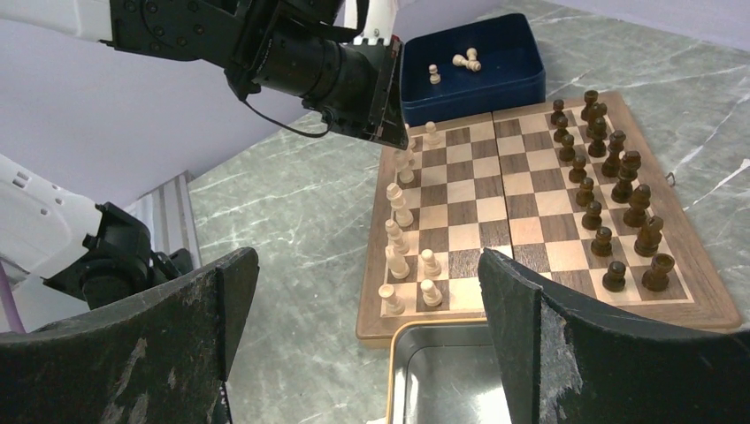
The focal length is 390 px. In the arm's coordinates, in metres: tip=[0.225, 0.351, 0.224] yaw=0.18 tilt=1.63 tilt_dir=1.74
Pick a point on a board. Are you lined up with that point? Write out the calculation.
Board: pixel (491, 190)
Spot straight below the gripper: (452, 415)
Error right in the image: about 0.068 m
Error up in the image: about 0.203 m
Image right, in the arm's axes = (cos(yaw), sin(yaw)) = (cos(0.18), sin(0.18)) = (0.984, 0.179)
Image up, in the arm's axes = (-sin(yaw), cos(yaw)) = (-0.179, 0.984)
Move = error right * image right + error up * image up = 0.068 * (0.984, 0.179) + 0.203 * (-0.179, 0.984) = (0.031, 0.212) m
Goal = tip + move = (0.225, 0.351) + (0.031, 0.212) = (0.256, 0.563) m
Length of the move = sqrt(0.031^2 + 0.212^2) = 0.214 m
Lined up (within 0.02 m)? 0.214 >= 0.02, so no
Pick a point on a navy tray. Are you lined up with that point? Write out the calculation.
Navy tray: pixel (470, 93)
Spot straight below the gripper: (452, 415)
Error right in the image: about 0.071 m
Error up in the image: about 0.341 m
Image right, in the arm's axes = (cos(yaw), sin(yaw)) = (cos(0.18), sin(0.18)) = (0.984, 0.179)
Image up, in the arm's axes = (-sin(yaw), cos(yaw)) = (-0.179, 0.984)
Move = error right * image right + error up * image up = 0.071 * (0.984, 0.179) + 0.341 * (-0.179, 0.984) = (0.009, 0.348) m
Goal = tip + move = (0.225, 0.351) + (0.009, 0.348) = (0.234, 0.699) m
Length of the move = sqrt(0.009^2 + 0.348^2) = 0.348 m
Lined up (within 0.02 m)? 0.348 >= 0.02, so no
